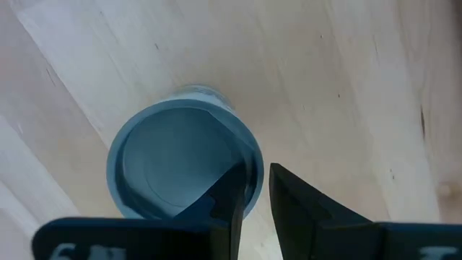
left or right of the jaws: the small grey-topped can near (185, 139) left
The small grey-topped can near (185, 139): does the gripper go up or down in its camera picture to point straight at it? up
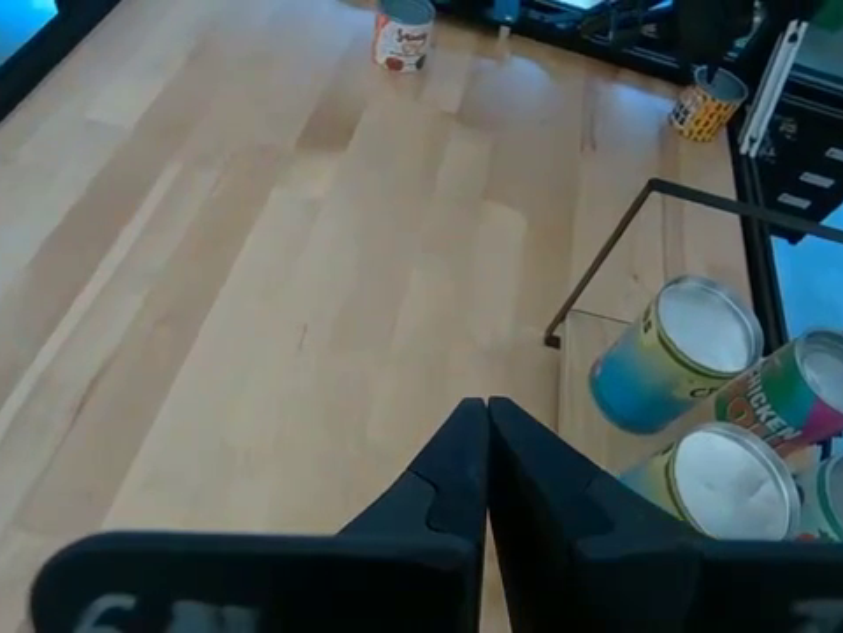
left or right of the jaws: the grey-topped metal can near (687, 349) right
